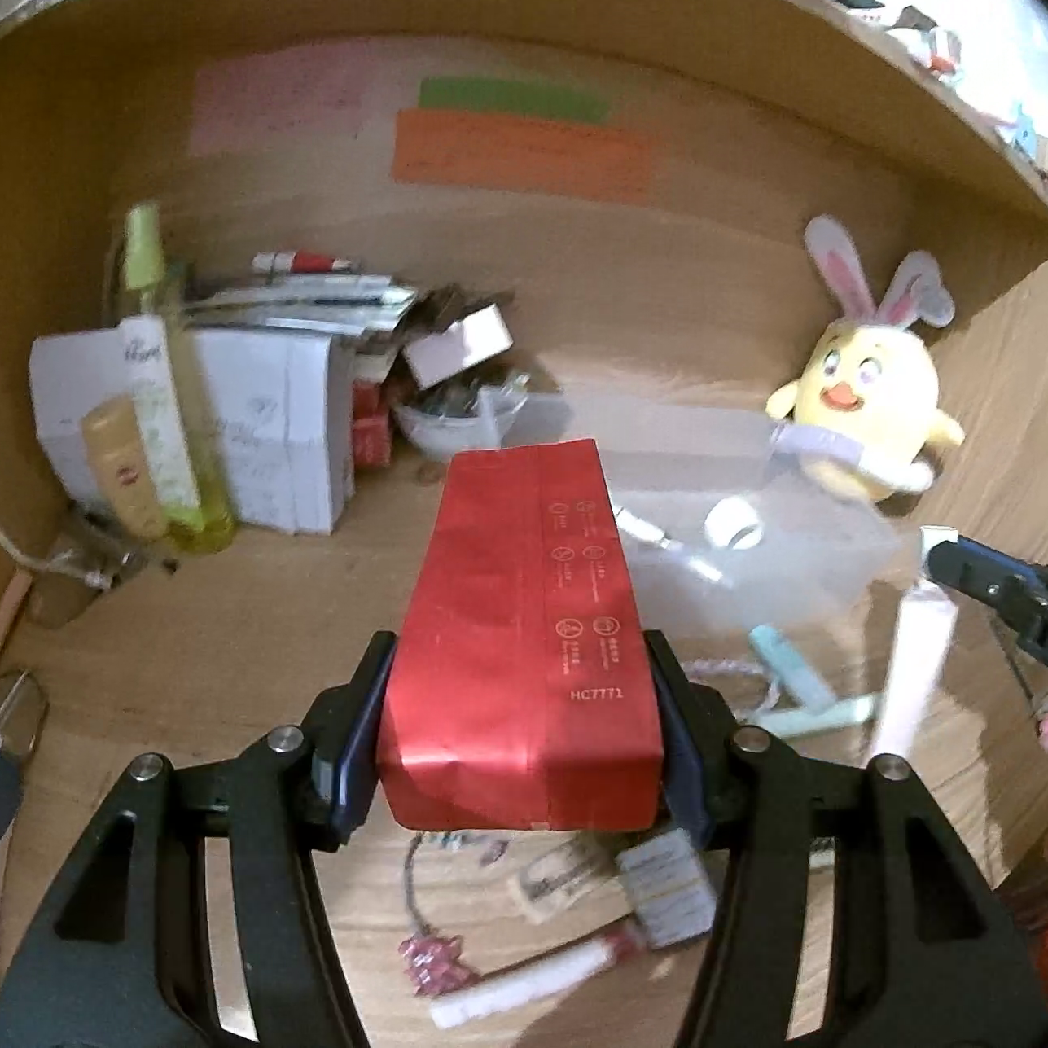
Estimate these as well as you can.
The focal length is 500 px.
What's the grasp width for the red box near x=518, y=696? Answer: approximately 5.2 cm
